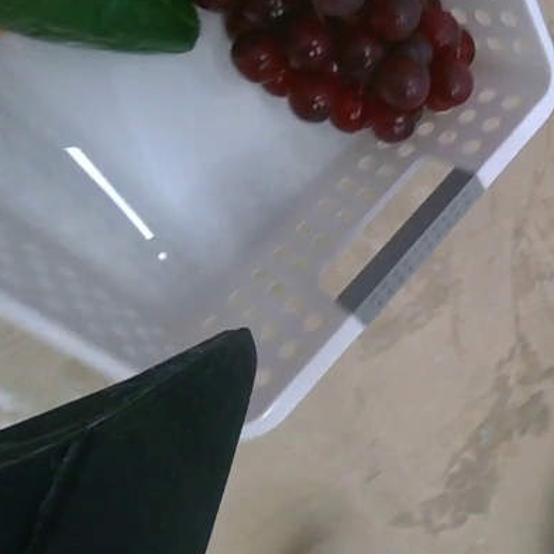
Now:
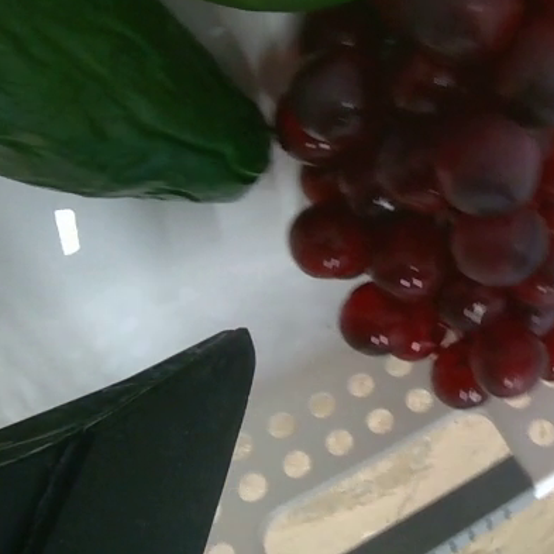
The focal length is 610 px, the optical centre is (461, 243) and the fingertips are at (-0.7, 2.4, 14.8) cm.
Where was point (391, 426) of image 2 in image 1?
[371, 192]
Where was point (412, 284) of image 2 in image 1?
[316, 52]
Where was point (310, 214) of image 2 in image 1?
[239, 43]
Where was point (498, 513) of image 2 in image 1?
[460, 202]
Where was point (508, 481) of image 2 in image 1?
[457, 180]
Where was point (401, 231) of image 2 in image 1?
[293, 23]
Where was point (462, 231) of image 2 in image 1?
out of view
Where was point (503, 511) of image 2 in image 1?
[463, 199]
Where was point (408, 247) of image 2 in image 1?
[303, 30]
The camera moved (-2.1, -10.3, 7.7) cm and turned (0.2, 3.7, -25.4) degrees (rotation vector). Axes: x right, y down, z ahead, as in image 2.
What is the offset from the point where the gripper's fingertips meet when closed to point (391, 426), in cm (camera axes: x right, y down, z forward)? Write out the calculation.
Same point in image 1: (371, 192)
Lens distortion: small
With the camera's turn undone = (371, 192) rotated by (-0.2, -3.7, 25.4) degrees = (362, 151)
Parallax in y = 151 - 426 = -275 px
Pixels from centre = 151 - 243 = -92 px
Depth = (focal length * move down - pixels from centre * move ahead) / parallax = (610 * (-10.3) - (-92) * 7.7) / (-275) = (-6283 - (-708.4)) / (-275) = -5574.6 / (-275) = 20.3 cm
Right of the camera = (x - centre x) * depth / focal length = (391 - 461) * 20.3 / 610 = -2.3 cm
Down from the camera = (y - centre y) * depth / focal length = (426 - 243) * 20.3 / 610 = 6.1 cm
From the fingertips = (right, down, depth) - fingertips = (-2.3, 6.1, 20.3) - (-0.7, 2.4, 14.8) = (-1.6, 3.7, 5.5) cm
Between the fingers? no
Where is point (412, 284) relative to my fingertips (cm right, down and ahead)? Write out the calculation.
Same point in image 1: (316, 52)
Lens distortion: small
With the camera's turn undone = (316, 52) rotated by (-0.2, -3.7, 25.4) degrees = (373, -1)
Parallax in y = -1 - 284 = -285 px
Pixels from centre = -1 - 243 = -244 px
Depth = (focal length * move down - pixels from centre * move ahead) / parallax = (610 * (-10.3) - (-244) * 7.7) / (-285) = (-6283 - (-1878.8)) / (-285) = -4404.2 / (-285) = 15.5 cm
Right of the camera = (x - centre x) * depth / focal length = (412 - 461) * 15.5 / 610 = -1.2 cm
Down from the camera = (y - centre y) * depth / focal length = (284 - 243) * 15.5 / 610 = 1.0 cm
From the fingertips = (right, down, depth) - fingertips = (-1.2, 1.0, 15.5) - (-0.7, 2.4, 14.8) = (-0.5, -1.4, 0.7) cm
Between the fingers? maybe
